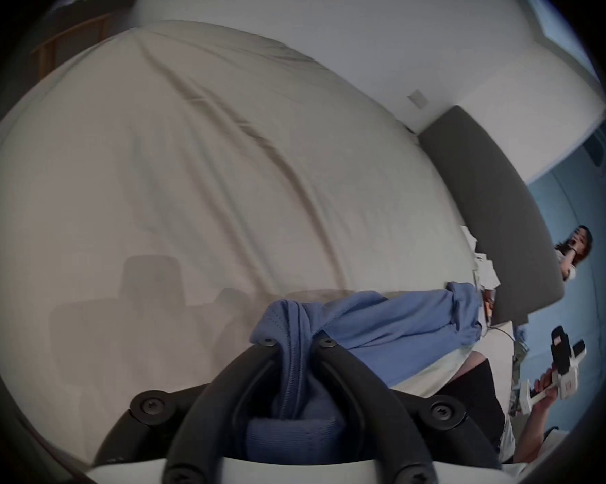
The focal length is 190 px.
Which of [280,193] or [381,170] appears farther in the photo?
[381,170]

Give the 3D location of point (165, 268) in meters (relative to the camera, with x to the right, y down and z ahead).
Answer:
(-0.114, 0.022, 0.134)

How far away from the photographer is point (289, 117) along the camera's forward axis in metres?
0.300

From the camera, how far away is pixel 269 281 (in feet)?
0.579

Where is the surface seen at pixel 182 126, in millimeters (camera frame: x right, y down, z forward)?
(-153, -149, 187)

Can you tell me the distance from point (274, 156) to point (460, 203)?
1.340 meters

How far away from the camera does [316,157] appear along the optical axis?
28.7cm

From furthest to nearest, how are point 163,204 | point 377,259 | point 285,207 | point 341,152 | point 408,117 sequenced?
point 408,117
point 341,152
point 377,259
point 285,207
point 163,204

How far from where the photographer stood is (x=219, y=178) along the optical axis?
0.187m

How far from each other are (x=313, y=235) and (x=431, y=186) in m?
0.657

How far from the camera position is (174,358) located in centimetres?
11.1

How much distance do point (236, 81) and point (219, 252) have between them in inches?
13.48

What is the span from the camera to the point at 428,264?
14.21 inches

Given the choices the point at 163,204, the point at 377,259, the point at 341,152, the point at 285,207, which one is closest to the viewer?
the point at 163,204

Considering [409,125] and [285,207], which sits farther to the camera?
[409,125]

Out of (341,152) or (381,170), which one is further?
(381,170)

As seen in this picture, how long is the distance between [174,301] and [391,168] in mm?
515

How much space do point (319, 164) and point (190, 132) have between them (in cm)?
19.0

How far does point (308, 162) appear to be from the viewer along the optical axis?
271 mm

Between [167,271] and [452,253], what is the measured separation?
0.674 metres

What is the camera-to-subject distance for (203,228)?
6.42 inches

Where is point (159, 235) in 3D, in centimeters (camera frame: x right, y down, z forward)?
(-12.6, -0.6, 14.0)

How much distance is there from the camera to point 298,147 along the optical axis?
275 mm
